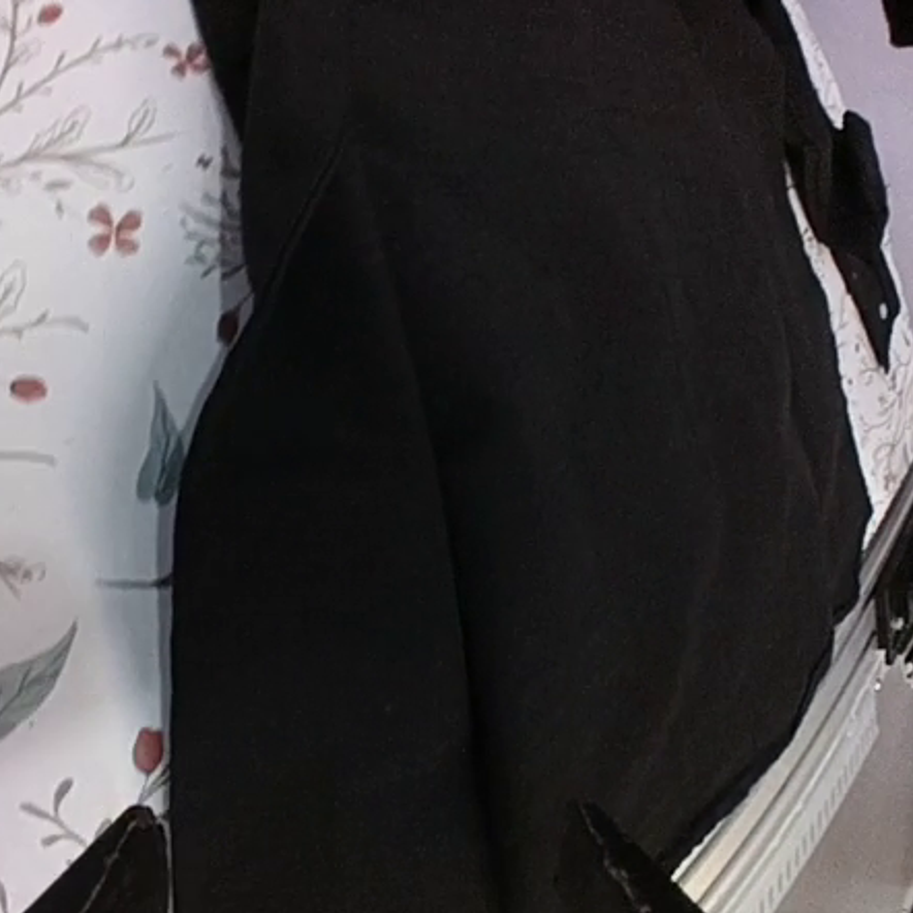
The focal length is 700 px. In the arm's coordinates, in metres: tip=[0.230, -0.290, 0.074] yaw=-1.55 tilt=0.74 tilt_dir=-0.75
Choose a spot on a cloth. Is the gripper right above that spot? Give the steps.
Cloth: pixel (521, 521)
Spot straight below the gripper: (203, 728)
Error right in the picture ≈ 0.090 m
Error up in the picture ≈ 0.048 m
Picture right, in the arm's axes = (cos(yaw), sin(yaw)) = (cos(-1.55), sin(-1.55)) = (0.021, -1.000)
Picture up, in the arm's axes = (-sin(yaw), cos(yaw)) = (1.000, 0.021)
Move = error right × picture right + error up × picture up = 0.090 × (0.021, -1.000) + 0.048 × (1.000, 0.021) = (0.050, -0.089) m
Target = tip + move = (0.230, -0.290) + (0.050, -0.089) = (0.280, -0.379) m
Distance to move = √(0.050² + (-0.089)²) = 0.102 m
Lined up (within 0.02 m)? 0.102 ≥ 0.02, so no
